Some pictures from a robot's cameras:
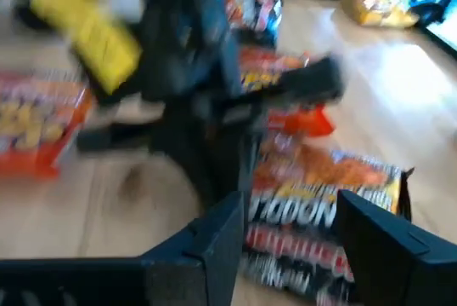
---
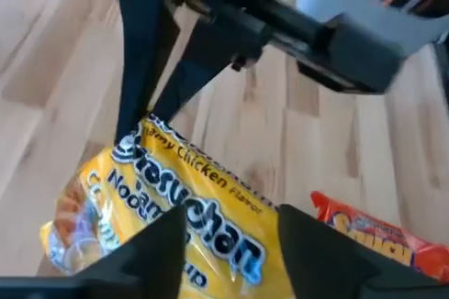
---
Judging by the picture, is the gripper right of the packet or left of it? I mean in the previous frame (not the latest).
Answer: right
